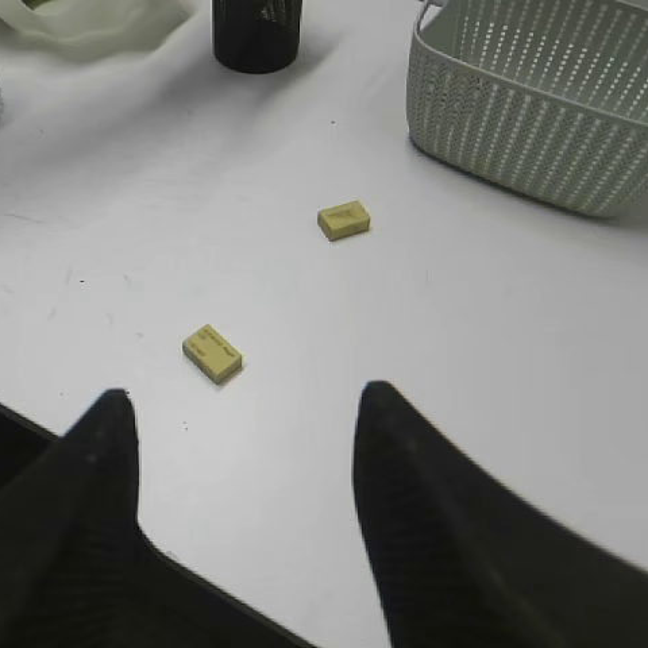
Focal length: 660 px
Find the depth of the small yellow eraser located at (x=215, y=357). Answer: about 38.3 centimetres
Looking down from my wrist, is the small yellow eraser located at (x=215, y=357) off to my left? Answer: yes
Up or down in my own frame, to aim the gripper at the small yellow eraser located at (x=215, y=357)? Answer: down
